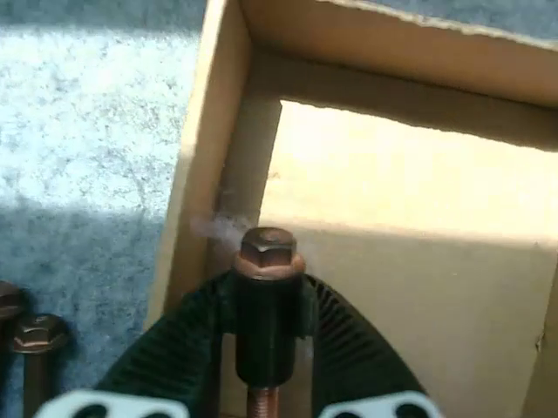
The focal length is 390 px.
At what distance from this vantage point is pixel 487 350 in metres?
0.162

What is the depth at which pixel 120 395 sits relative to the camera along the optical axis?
0.076 meters

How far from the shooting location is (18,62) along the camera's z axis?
158 millimetres

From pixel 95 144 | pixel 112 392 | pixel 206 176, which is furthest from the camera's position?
pixel 95 144

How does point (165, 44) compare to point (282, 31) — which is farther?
point (165, 44)

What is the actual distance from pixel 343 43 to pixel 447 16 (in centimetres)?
5.8

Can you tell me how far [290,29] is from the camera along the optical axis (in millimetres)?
132

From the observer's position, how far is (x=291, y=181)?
15.9 centimetres

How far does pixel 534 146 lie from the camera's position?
0.161 meters

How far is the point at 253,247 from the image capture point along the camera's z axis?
110 millimetres

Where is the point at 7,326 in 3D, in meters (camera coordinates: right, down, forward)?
(-0.111, 0.046, 0.154)

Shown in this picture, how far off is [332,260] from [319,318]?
0.059m

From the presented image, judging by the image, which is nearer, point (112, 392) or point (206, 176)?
point (112, 392)

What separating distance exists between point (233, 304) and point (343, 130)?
8.4cm

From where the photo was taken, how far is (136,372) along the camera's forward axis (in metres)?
0.082

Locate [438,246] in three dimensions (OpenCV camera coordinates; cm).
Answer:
(6.1, 1.5, 16.1)

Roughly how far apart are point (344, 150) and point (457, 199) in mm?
50

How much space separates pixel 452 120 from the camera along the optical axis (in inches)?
6.30

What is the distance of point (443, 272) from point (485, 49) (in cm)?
8.5

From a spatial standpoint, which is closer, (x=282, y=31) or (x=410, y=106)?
(x=282, y=31)

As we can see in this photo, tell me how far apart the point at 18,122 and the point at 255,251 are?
0.394 feet

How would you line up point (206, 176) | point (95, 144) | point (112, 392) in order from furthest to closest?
point (95, 144) > point (206, 176) > point (112, 392)

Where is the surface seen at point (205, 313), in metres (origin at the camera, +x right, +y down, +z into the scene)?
(-0.022, 0.027, 0.102)
